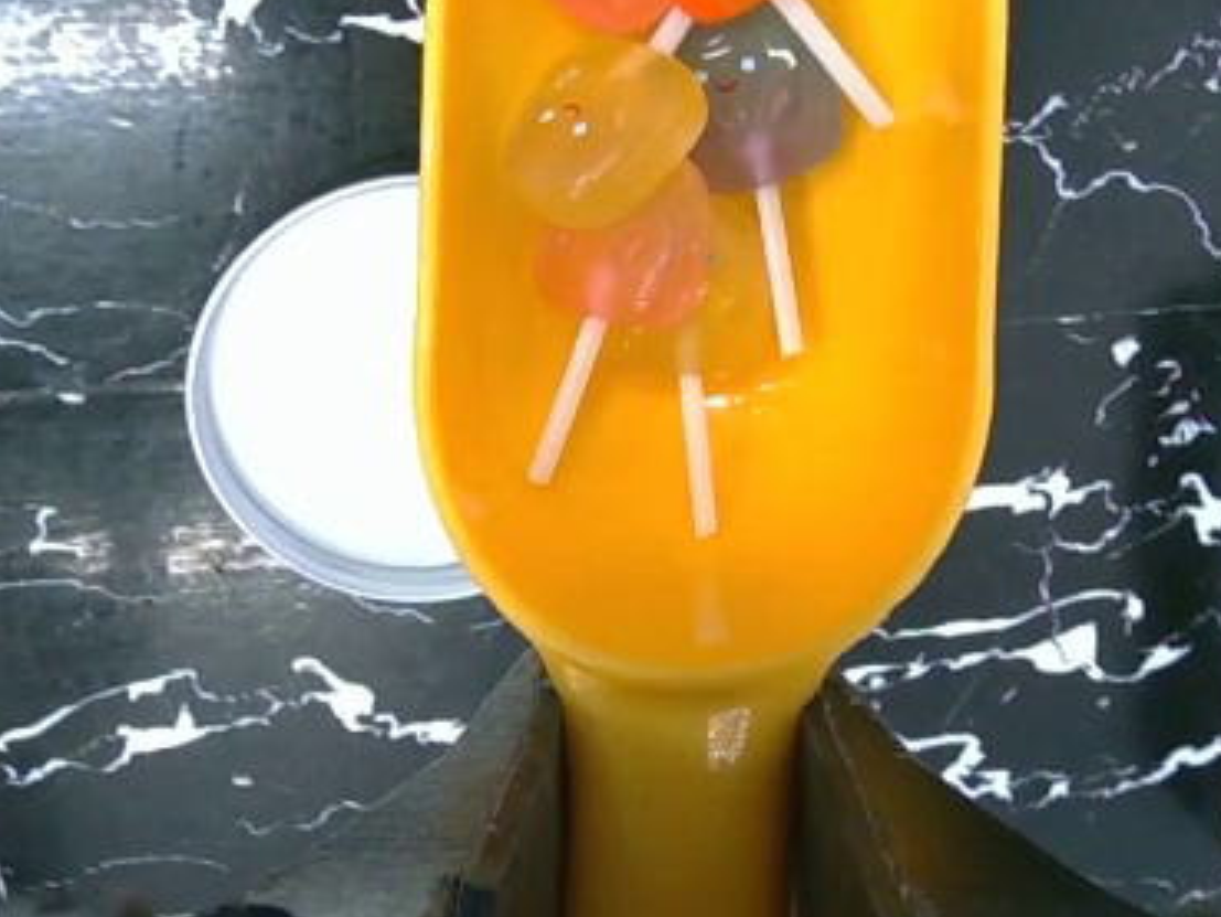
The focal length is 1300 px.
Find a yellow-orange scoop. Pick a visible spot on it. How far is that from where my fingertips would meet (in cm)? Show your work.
Where the fingertips would meet: pixel (679, 677), depth: about 14.9 cm
Yellow-orange scoop: pixel (686, 650), depth: about 11.9 cm
Forward = object depth - fingertip depth = 11.9 - 14.9 = -3.0 cm
Right of the fingertips: about 0.1 cm
Down from the fingertips: about -0.6 cm
Straight-line distance = sqrt(forward^2 + right^2 + down^2) = sqrt((-3.0)^2 + 0.1^2 + (-0.6)^2) = 3.1 cm
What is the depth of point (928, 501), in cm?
12.5
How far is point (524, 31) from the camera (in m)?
0.131
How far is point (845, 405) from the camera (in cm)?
13.3
